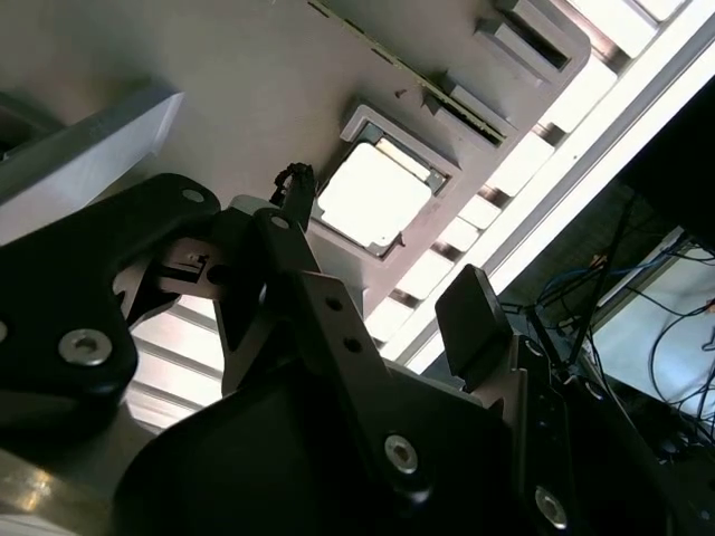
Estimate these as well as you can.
Report the depth value at point (644, 333). roughly 123.6 cm
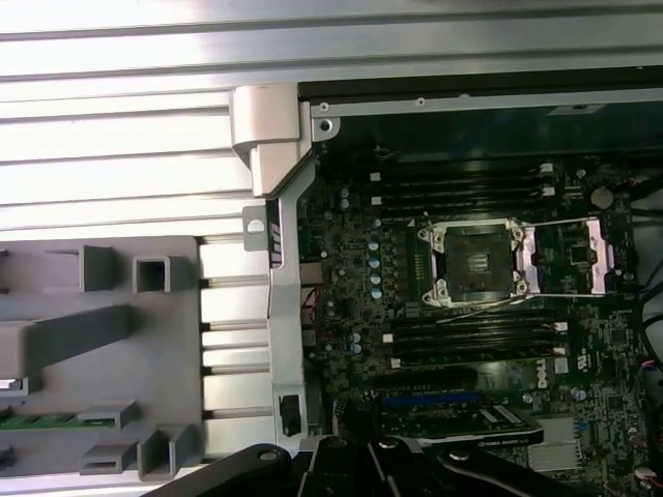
Report the depth value at point (345, 175). roughly 35.8 cm
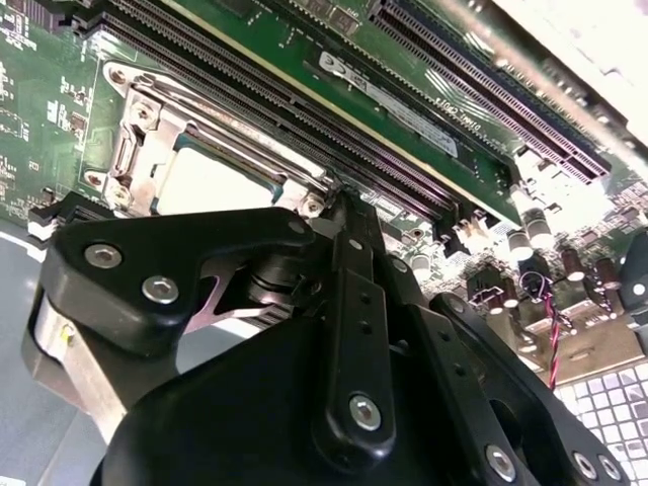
Report the depth value at point (369, 147). roughly 13.7 cm
